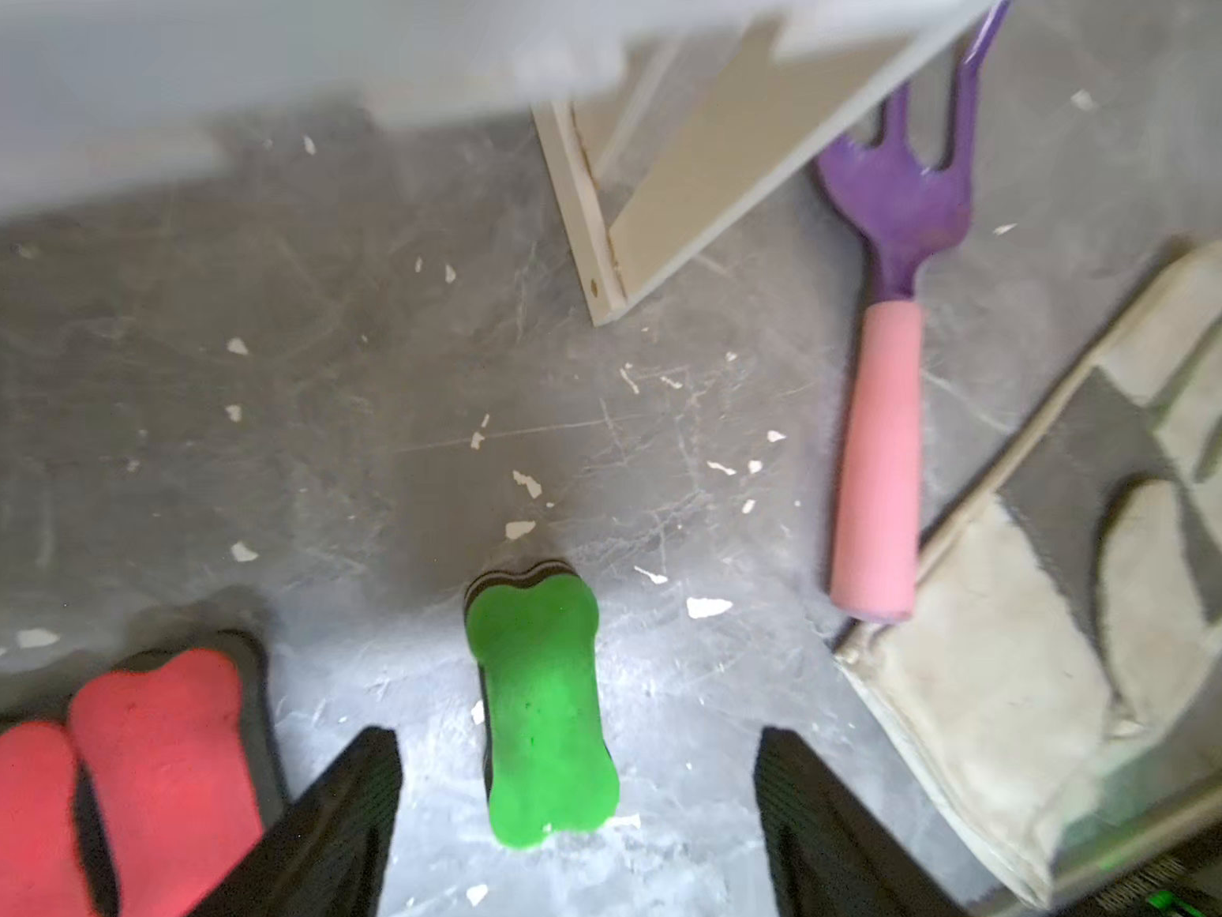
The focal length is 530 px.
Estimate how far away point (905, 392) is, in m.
0.182
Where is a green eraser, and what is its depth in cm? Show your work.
Location: (530, 623)
Edges: (488, 713), (597, 699)
Apparent size = sqrt((597 - 488)^2 + (713 - 699)^2) = 110 px
Real size: about 3.2 cm
Depth = focal length * real size / apparent size = 530 * 3.2 / 110 = 15.4 cm
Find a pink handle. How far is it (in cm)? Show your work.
Location: (873, 577)
Edges: (869, 620), (894, 301)
Apparent size = sqrt((894 - 869)^2 + (620 - 301)^2) = 320 px
Real size: about 10.3 cm
Depth = focal length * real size / apparent size = 530 * 10.3 / 320 = 17.1 cm
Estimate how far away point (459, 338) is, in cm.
16.9
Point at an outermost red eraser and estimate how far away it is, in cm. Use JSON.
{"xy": [151, 722], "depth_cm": 13.4}
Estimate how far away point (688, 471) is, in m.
0.185
